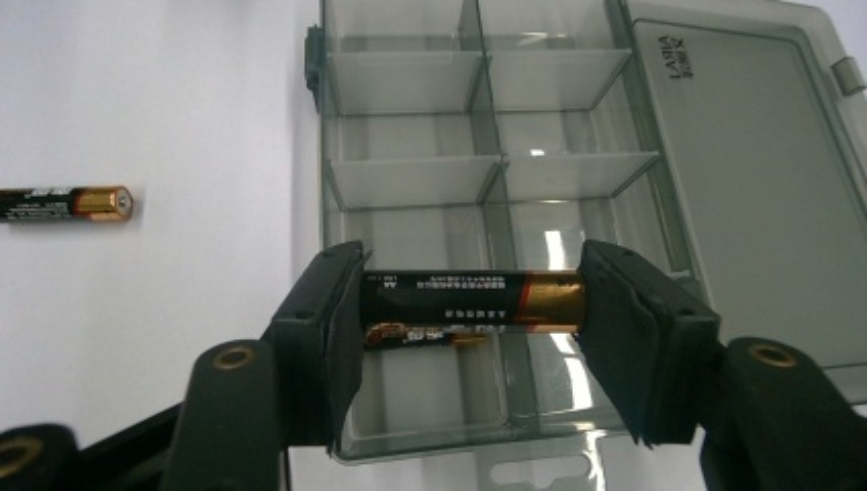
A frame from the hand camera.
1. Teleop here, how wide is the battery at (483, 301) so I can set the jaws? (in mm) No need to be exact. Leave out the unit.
11
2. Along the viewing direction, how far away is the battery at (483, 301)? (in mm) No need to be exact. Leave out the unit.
84
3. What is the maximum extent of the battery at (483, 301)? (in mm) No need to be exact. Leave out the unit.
42
